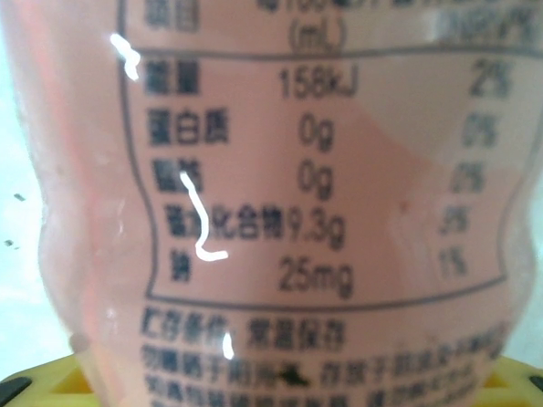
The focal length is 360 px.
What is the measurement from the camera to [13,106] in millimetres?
106

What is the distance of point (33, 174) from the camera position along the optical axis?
111 millimetres

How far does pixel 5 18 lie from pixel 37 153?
35 mm

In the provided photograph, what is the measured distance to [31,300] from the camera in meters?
0.120

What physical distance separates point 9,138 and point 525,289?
0.612 feet

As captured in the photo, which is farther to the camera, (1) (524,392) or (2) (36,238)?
(2) (36,238)

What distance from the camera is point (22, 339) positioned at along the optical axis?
0.403 feet

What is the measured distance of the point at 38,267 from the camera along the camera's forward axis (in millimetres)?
117

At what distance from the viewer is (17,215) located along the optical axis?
0.372 ft

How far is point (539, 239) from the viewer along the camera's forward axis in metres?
0.132

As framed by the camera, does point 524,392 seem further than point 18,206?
No

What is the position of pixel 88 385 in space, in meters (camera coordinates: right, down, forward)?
(-0.035, 0.035, 0.069)

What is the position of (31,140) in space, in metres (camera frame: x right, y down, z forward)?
(-0.070, -0.018, 0.105)

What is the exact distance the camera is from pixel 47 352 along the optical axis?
12.5 cm

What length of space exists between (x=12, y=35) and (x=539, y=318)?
20.2cm

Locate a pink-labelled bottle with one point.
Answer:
(286, 211)
